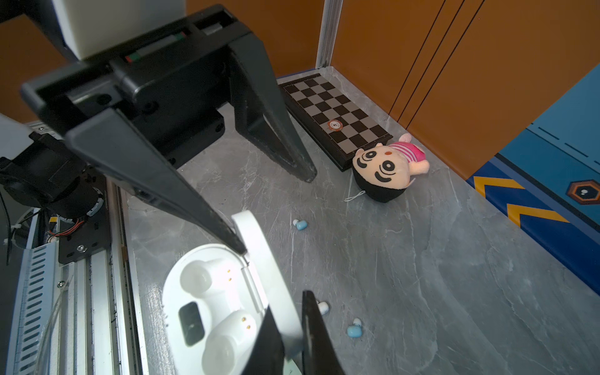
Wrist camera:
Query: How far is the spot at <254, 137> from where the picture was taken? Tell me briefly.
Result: I'd say 14 centimetres.
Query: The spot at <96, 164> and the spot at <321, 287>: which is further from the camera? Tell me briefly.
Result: I think the spot at <321, 287>.
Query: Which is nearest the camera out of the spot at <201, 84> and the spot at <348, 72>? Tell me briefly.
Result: Pretty sure it's the spot at <201, 84>.
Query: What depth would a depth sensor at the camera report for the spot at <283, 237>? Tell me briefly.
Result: It's roughly 40 centimetres from the lens.
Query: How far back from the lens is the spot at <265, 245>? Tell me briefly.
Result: The depth is 8 centimetres.
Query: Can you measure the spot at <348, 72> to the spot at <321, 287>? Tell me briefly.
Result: approx 69 centimetres
